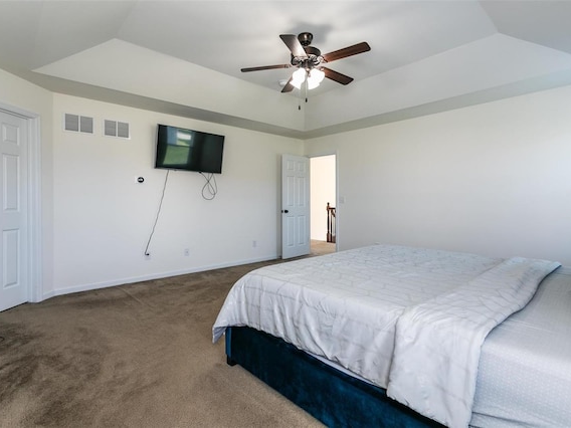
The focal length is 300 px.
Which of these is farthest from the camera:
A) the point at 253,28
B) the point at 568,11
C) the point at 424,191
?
the point at 424,191

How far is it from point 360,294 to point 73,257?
12.2 ft

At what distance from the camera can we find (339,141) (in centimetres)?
549

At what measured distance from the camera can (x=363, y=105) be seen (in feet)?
14.5

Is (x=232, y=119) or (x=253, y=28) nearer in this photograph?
(x=253, y=28)

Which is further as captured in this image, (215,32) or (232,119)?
(232,119)

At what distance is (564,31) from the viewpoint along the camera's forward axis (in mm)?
2495

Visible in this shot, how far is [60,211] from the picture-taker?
3663 mm

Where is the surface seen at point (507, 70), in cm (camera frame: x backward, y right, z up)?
(-314, 235, 152)

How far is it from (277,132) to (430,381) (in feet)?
16.3

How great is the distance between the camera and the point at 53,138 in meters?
3.60

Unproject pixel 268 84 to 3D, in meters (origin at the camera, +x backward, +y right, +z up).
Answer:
(-4.63, -0.25, 1.98)

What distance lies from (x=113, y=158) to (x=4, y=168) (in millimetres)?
1085

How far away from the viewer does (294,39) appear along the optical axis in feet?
8.10

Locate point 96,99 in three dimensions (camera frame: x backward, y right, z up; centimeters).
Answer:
(-383, -236, 142)

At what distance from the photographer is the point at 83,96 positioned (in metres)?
3.73

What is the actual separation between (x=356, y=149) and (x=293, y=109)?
1300 millimetres

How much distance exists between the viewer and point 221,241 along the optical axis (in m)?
5.06

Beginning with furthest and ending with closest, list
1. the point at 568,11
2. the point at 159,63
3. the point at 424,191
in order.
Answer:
the point at 424,191, the point at 159,63, the point at 568,11

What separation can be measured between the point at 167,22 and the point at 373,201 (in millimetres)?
3695

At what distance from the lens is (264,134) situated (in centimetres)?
558

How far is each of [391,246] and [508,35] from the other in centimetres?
246

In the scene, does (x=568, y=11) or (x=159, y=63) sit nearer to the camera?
(x=568, y=11)
